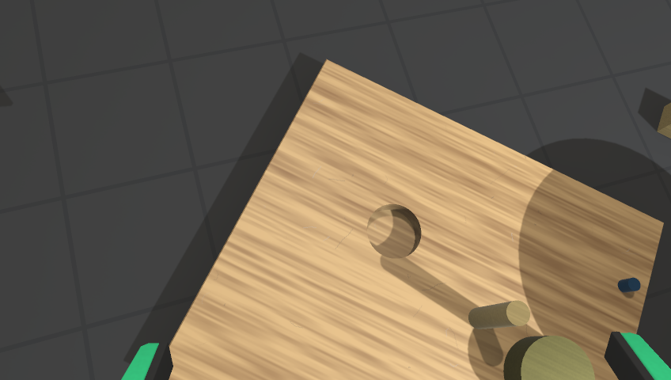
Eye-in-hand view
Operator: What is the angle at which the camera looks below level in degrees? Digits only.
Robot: 71
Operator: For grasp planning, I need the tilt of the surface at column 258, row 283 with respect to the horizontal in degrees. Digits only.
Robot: 0
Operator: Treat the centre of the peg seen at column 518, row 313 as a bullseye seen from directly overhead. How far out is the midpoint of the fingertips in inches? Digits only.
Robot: 2.7
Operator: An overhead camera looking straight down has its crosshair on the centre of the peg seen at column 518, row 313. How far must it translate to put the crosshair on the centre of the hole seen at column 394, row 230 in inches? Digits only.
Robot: 2.1
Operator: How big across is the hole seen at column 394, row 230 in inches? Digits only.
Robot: 1.0
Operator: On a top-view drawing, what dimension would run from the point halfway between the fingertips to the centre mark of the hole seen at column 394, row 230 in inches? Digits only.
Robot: 2.3
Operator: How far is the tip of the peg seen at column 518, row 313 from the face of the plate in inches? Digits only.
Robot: 1.5
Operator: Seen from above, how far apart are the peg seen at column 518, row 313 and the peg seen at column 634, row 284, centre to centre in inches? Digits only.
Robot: 2.9
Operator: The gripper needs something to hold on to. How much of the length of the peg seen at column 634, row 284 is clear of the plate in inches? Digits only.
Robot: 0.3
